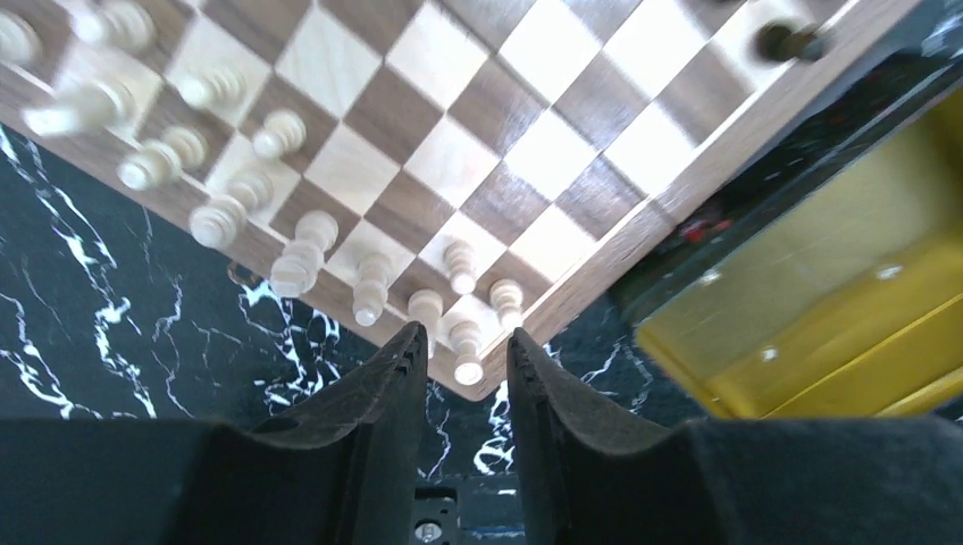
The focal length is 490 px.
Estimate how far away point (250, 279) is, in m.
0.260
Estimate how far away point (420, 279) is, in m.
0.238
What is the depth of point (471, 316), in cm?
24.9
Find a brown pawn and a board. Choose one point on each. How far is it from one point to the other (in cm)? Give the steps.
Brown pawn: at (784, 44), depth ≈ 18.0 cm
Board: at (529, 125), depth ≈ 20.3 cm
Offset across the image ≈ 9.5 cm
Depth offset = 20.3 − 18.0 = 2.3 cm
Distance = √(offset across the image² + depth offset²) = √(9.5² + 2.3²) = 9.8 cm
